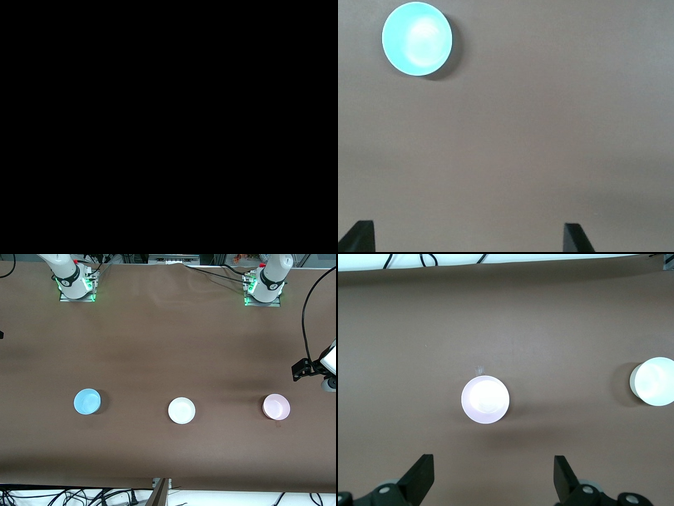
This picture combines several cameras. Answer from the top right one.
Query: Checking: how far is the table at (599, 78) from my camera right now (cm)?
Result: Depth: 56.0 centimetres.
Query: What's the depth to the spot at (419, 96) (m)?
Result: Its depth is about 0.585 metres.
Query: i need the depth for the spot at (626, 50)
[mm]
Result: 549 millimetres, roughly.
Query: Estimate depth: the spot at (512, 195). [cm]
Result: Depth: 61.0 centimetres.
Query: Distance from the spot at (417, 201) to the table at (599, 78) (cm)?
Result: It's about 41.0 centimetres.
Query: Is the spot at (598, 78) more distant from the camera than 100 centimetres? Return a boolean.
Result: false
